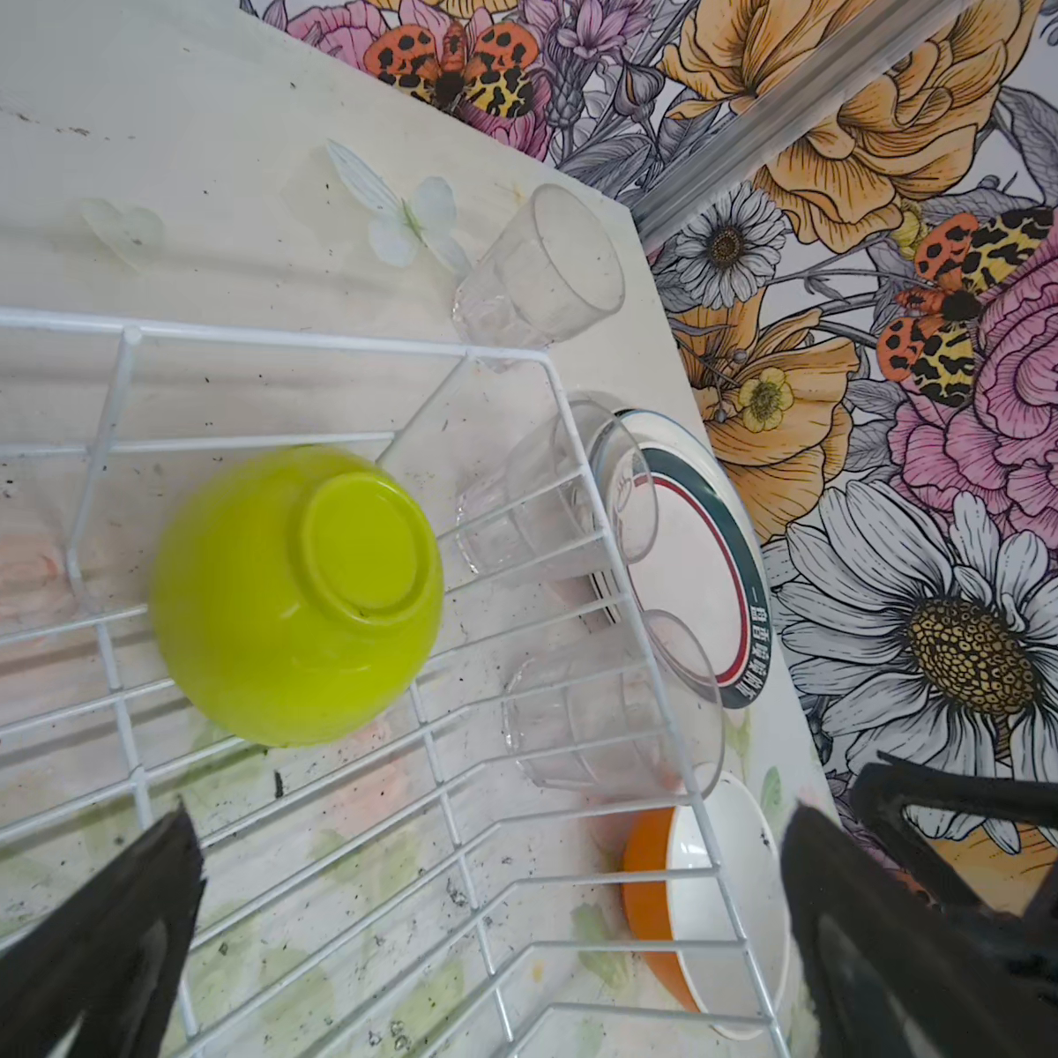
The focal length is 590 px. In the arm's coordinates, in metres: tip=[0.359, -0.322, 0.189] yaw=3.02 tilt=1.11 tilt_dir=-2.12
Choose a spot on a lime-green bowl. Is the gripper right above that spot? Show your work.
Lime-green bowl: pixel (299, 595)
Spot straight below the gripper: (171, 851)
Gap right in the picture: about 0.000 m
Gap up in the picture: about 0.066 m
Picture right, in the arm's axes = (cos(yaw), sin(yaw)) = (cos(3.02), sin(3.02)) = (-0.993, 0.121)
Picture up, in the arm's axes = (-sin(yaw), cos(yaw)) = (-0.121, -0.993)
Move = gap right * picture right + gap up * picture up = 0.000 * (-0.993, 0.121) + 0.066 * (-0.121, -0.993) = (-0.008, -0.066) m
Goal = tip + move = (0.359, -0.322) + (-0.008, -0.066) = (0.351, -0.388) m
Distance to move = sqrt((-0.008)^2 + (-0.066)^2) = 0.066 m
Lined up (within 0.02 m)? 0.066 >= 0.02, so no
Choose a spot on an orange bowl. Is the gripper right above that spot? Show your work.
Orange bowl: pixel (649, 851)
Spot straight below the gripper: (171, 851)
Gap right in the picture: about 0.242 m
Gap up in the picture: about -0.003 m
Picture right, in the arm's axes = (cos(yaw), sin(yaw)) = (cos(3.02), sin(3.02)) = (-0.993, 0.121)
Picture up, in the arm's axes = (-sin(yaw), cos(yaw)) = (-0.121, -0.993)
Move = gap right * picture right + gap up * picture up = 0.242 * (-0.993, 0.121) + (-0.003) * (-0.121, -0.993) = (-0.240, 0.032) m
Goal = tip + move = (0.359, -0.322) + (-0.240, 0.032) = (0.119, -0.290) m
Distance to move = sqrt((-0.240)^2 + 0.032^2) = 0.242 m
Lined up (within 0.02 m)? 0.242 >= 0.02, so no
